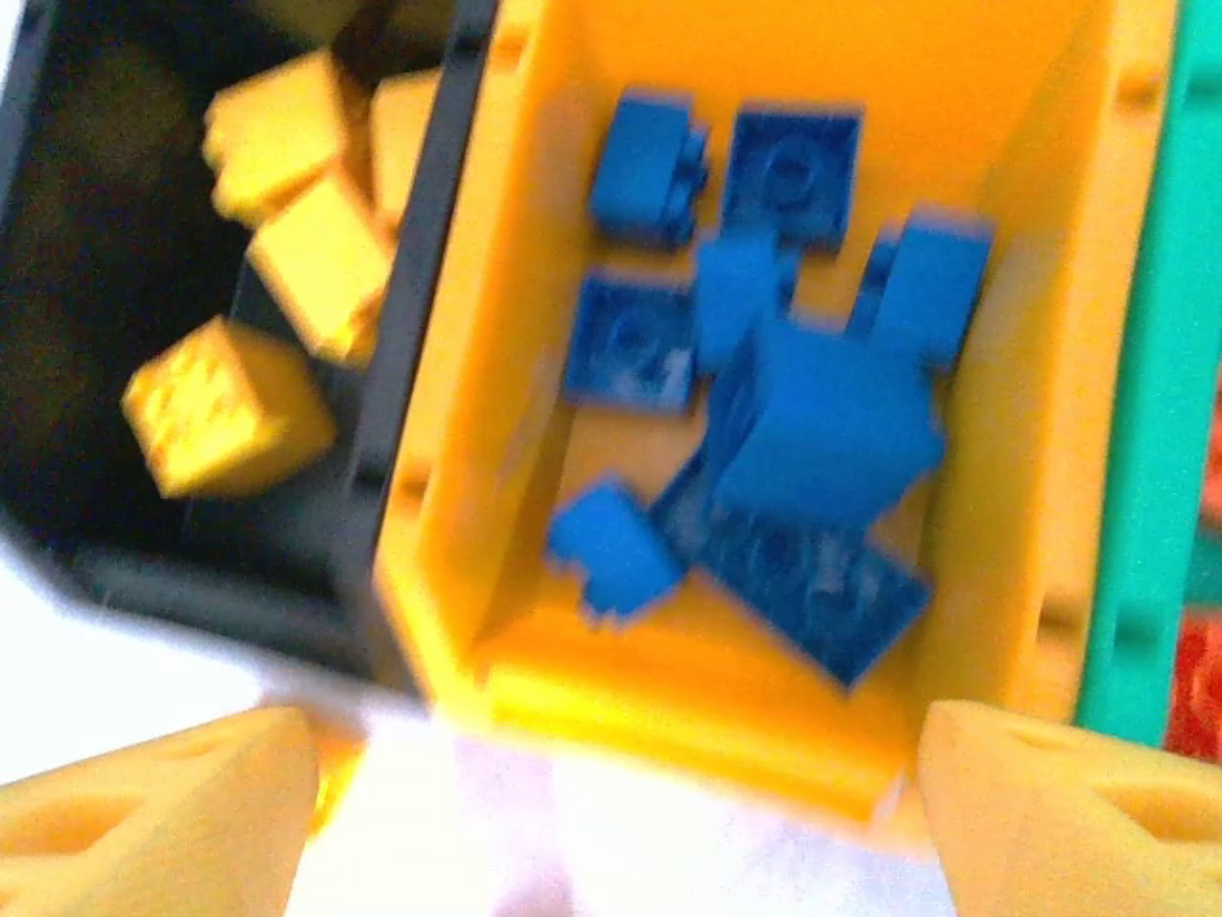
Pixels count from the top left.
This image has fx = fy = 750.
camera depth of the green container located at (1173, 333)	5 inches
straight-line distance the black bin located at (121, 258) to the green container located at (1173, 333)	9 inches
camera range to the blue brick located at (791, 153)	7 inches
estimated depth of the black bin	8 inches
